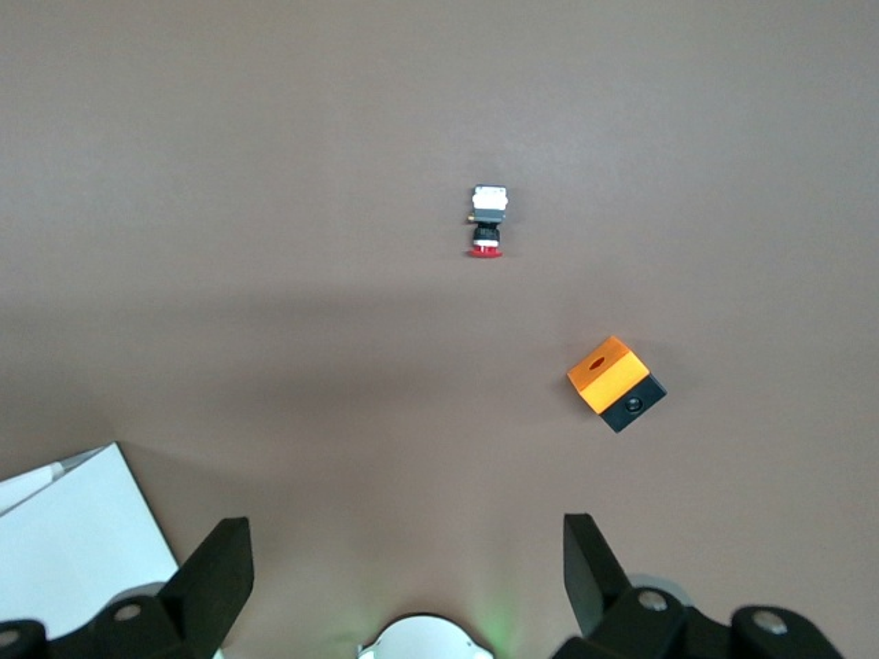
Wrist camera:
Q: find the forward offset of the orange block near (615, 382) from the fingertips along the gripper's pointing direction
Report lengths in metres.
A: 0.398 metres
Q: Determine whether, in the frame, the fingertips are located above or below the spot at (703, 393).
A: below
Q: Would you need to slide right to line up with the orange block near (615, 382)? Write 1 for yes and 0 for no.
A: 1
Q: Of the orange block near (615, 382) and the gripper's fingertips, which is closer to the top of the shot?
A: the orange block near (615, 382)
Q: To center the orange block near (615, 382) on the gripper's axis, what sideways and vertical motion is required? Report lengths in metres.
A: right: 0.199 metres and down: 0.041 metres
